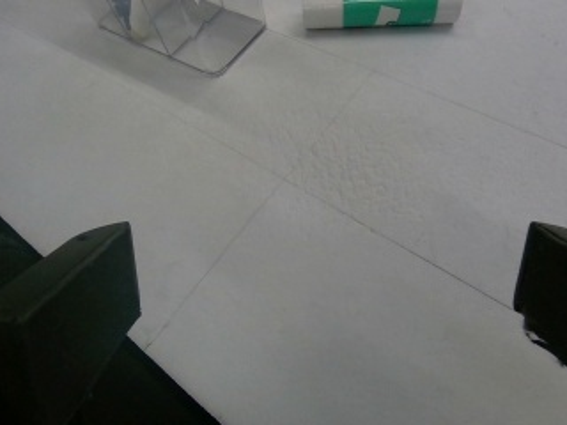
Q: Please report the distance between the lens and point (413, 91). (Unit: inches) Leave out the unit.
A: 9
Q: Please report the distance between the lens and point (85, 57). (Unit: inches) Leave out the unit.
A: 11
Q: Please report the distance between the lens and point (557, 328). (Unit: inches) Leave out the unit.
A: 3
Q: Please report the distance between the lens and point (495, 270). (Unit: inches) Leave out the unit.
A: 7
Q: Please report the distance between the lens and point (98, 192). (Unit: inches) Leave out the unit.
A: 9
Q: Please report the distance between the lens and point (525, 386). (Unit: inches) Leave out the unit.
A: 6
